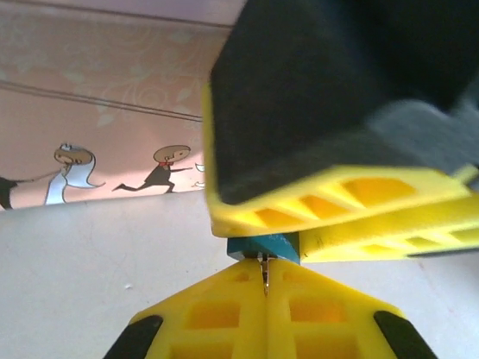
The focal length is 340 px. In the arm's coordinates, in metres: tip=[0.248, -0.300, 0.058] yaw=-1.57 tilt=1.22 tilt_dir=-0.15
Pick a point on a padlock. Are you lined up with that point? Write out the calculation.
Padlock: at (261, 247)
Going straight down, the gripper lands at: (268, 277)
Gap right in the image ~ -0.007 m
Gap up in the image ~ 0.002 m
Image right, in the arm's axes = (cos(yaw), sin(yaw)) = (cos(-1.57), sin(-1.57)) = (0.001, -1.000)
Image up, in the arm's axes = (-sin(yaw), cos(yaw)) = (1.000, 0.001)
Move = gap right * image right + gap up * image up = -0.007 * (0.001, -1.000) + 0.002 * (1.000, 0.001) = (0.002, 0.007) m
New position = tip + move = (0.248, -0.300) + (0.002, 0.007) = (0.250, -0.293) m
Length of the move = sqrt(0.002**2 + 0.007**2) = 0.007 m
Lined up (within 0.02 m)? 0.007 < 0.02, so yes
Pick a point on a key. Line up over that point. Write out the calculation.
Key: at (264, 267)
Going straight down, the gripper lands at: (268, 277)
Gap right in the image ~ -0.005 m
Gap up in the image ~ -0.001 m
Image right, in the arm's axes = (cos(yaw), sin(yaw)) = (cos(-1.57), sin(-1.57)) = (0.001, -1.000)
Image up, in the arm's axes = (-sin(yaw), cos(yaw)) = (1.000, 0.001)
Move = gap right * image right + gap up * image up = -0.005 * (0.001, -1.000) + (-0.001) * (1.000, 0.001) = (-0.001, 0.005) m
New position = tip + move = (0.248, -0.300) + (-0.001, 0.005) = (0.247, -0.295) m
Length of the move = sqrt((-0.001)**2 + 0.005**2) = 0.005 m
Lined up to begin with (within 0.02 m)? 0.005 < 0.02, so yes
